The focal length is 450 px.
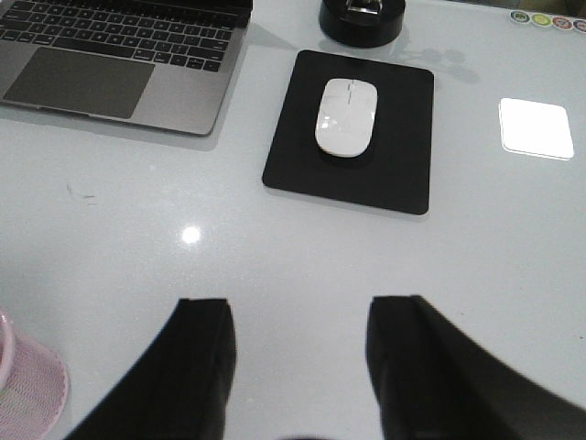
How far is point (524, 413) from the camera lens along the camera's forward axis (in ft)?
0.227

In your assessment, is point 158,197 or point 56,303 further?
point 158,197

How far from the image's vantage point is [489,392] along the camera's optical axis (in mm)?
74

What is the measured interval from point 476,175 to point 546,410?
0.421 m

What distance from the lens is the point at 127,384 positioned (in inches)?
3.21

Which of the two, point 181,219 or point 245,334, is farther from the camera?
point 181,219

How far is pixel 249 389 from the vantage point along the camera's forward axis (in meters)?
0.338

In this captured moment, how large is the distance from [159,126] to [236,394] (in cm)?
27.0

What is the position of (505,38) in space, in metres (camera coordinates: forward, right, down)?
(0.580, 0.275, -0.219)

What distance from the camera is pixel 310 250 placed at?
0.403 meters

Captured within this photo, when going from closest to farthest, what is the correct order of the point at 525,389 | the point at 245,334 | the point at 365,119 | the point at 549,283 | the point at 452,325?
the point at 525,389, the point at 452,325, the point at 245,334, the point at 549,283, the point at 365,119

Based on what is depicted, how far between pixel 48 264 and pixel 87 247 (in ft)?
0.108

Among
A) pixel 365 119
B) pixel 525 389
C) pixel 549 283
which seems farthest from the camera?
pixel 365 119

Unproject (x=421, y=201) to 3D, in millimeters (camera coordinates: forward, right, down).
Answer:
(434, 127, -8)

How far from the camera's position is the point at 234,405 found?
0.331 meters

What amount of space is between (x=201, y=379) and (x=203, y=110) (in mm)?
421

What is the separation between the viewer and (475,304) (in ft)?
1.256

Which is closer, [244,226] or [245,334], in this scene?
[245,334]

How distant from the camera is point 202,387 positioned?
81mm

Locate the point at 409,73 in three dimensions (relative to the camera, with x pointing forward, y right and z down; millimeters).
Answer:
(532, 140, -159)

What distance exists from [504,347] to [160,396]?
354 mm

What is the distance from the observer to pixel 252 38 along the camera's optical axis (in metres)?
0.558

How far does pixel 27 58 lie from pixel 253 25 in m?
0.261
